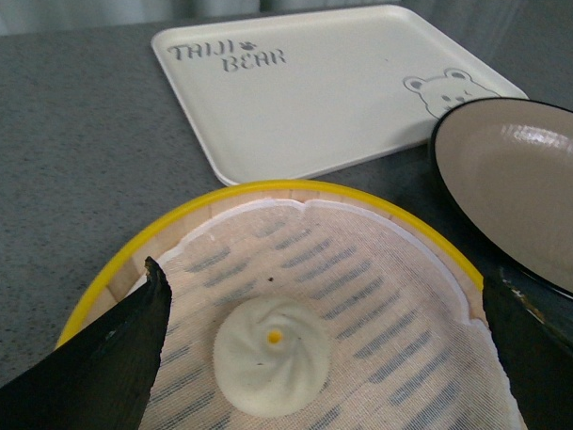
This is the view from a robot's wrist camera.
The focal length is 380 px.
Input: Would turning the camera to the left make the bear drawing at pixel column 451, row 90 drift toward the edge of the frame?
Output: Yes
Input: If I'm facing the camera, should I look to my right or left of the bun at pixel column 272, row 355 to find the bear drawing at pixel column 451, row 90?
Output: Left
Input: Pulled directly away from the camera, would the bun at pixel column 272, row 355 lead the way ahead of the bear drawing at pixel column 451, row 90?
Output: No
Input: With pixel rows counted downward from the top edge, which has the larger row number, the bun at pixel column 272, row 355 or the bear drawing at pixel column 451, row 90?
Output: The bun
